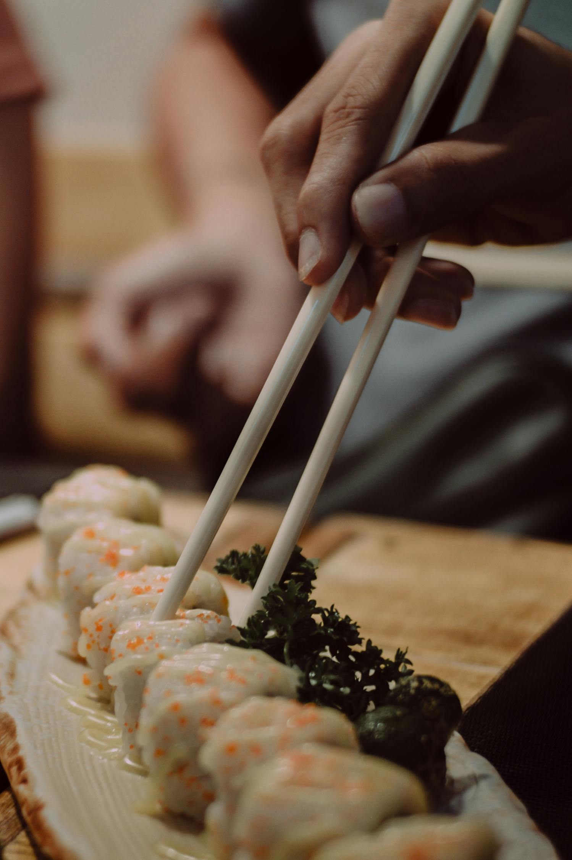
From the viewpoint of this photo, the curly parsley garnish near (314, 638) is 356 millimeters away.
